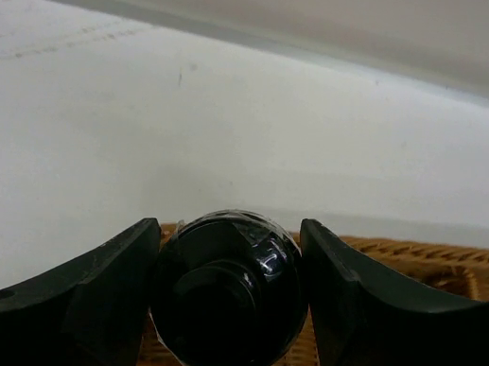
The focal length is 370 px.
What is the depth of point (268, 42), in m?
0.44
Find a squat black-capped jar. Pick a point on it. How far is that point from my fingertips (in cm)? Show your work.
Where the fingertips would meet: at (229, 227), depth ≈ 14.9 cm
Squat black-capped jar: at (230, 300), depth ≈ 11.5 cm
Forward = object depth − fingertip depth = 11.5 − 14.9 = -3.4 cm
Right of the fingertips ≈ 0.1 cm
Down from the fingertips ≈ 1.9 cm
Total distance = √(forward² + right² + down²) = √((-3.4)² + 0.1² + 1.9²) = 3.9 cm
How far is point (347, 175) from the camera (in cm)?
38.5
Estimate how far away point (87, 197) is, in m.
0.34
